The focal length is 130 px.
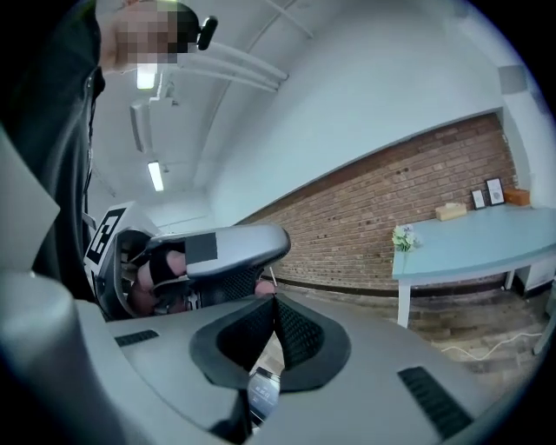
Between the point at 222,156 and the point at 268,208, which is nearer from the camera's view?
the point at 268,208

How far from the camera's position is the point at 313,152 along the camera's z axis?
1233 millimetres

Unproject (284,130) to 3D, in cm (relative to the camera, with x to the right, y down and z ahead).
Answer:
(10.5, -117.4, 138.9)

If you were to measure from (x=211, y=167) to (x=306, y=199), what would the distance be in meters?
2.84

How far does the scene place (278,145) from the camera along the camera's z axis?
151.9cm

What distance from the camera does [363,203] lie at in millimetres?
1129

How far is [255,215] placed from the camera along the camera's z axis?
2.52 metres

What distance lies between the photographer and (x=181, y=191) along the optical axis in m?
3.62

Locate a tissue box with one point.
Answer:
[451, 211]

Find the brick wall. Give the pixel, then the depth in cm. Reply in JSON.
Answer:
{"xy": [364, 209], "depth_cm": 113.8}

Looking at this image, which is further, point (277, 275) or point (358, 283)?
point (277, 275)

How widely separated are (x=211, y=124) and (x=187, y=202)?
2.71 m

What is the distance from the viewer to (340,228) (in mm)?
1368

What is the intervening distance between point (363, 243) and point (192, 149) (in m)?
3.42

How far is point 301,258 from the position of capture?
75.08 inches

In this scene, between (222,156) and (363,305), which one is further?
(222,156)

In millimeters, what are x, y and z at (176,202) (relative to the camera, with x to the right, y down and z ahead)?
(-3124, -791, 3535)

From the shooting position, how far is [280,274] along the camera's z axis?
241.0 centimetres

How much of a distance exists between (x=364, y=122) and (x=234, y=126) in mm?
2283
